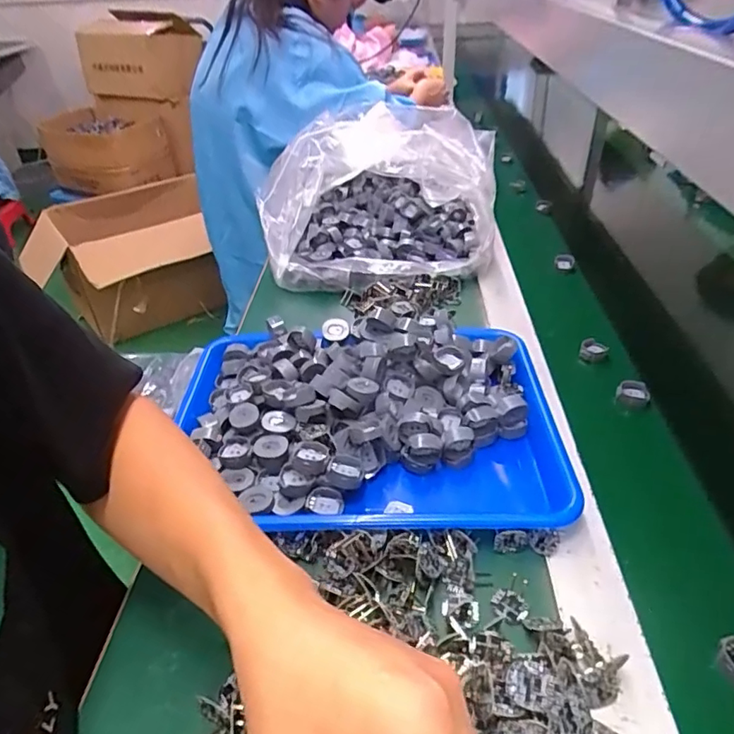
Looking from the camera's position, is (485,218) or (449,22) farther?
(449,22)

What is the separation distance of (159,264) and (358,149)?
45.91 inches

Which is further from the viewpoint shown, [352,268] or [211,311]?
[211,311]

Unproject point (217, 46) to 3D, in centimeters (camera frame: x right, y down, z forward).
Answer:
(-30.1, -64.3, 109.5)

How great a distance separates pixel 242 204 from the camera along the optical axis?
1173 mm

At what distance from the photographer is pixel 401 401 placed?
1.603ft

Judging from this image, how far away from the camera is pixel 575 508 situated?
394 mm

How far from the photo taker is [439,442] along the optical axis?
0.448m

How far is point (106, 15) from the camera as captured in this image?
2232 millimetres

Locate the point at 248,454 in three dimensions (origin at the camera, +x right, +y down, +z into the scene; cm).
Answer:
(-9.7, 7.2, 44.9)

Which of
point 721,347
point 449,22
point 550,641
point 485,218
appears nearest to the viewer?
point 550,641

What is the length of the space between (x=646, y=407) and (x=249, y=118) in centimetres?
87.7

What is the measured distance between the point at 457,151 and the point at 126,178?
6.077 ft

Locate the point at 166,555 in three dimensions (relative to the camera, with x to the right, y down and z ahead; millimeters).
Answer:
(-106, 100, 288)

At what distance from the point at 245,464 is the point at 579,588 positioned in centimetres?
26.8

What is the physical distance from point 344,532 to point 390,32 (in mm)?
1546

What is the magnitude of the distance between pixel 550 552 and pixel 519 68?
187.5 centimetres

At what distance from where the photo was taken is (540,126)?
204.2 centimetres

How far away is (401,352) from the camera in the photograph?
20.17 inches

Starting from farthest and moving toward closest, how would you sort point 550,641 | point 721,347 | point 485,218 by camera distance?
point 721,347 → point 485,218 → point 550,641

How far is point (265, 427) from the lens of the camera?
0.463 metres

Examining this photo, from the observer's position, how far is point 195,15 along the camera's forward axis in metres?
2.054

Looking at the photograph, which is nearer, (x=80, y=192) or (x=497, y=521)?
(x=497, y=521)
